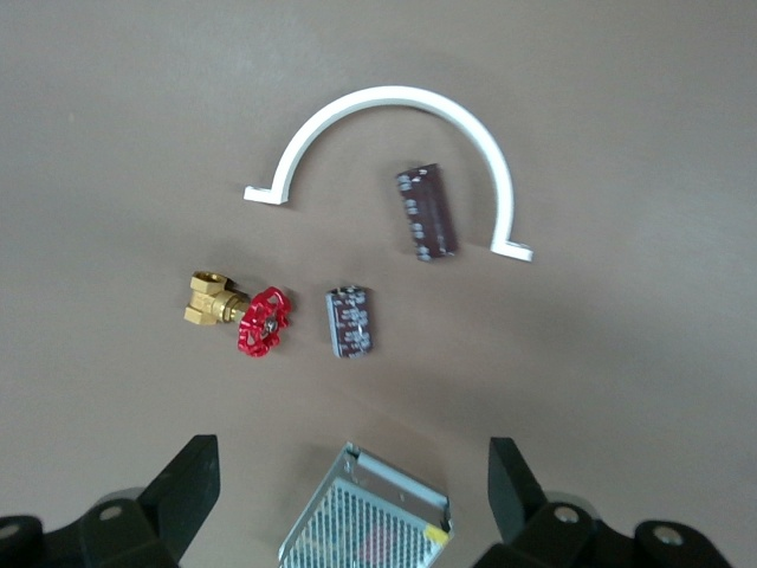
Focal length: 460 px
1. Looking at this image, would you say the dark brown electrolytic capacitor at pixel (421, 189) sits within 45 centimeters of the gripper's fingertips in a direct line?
Yes
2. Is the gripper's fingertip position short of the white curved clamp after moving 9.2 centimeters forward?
Yes
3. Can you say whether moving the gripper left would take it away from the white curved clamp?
Yes
